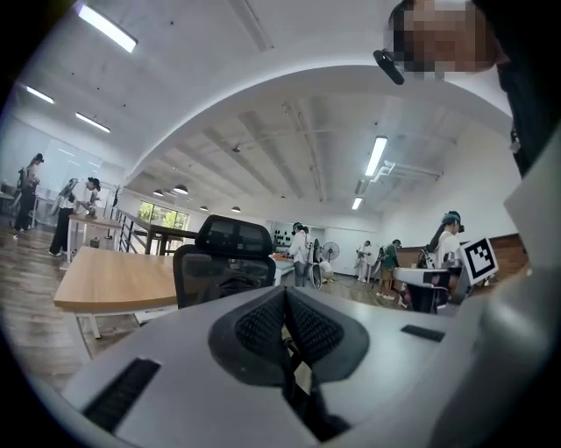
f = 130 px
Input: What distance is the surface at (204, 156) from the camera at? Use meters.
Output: It's about 4.30 m away.
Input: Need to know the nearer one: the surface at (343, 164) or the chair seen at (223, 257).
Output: The chair seen at (223, 257), I think.
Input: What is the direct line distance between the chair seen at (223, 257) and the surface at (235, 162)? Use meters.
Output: Roughly 4.93 m.
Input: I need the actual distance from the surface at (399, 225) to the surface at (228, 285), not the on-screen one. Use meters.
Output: It comes to 5.22 m.
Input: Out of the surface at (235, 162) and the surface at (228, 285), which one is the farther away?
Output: The surface at (235, 162) is farther.
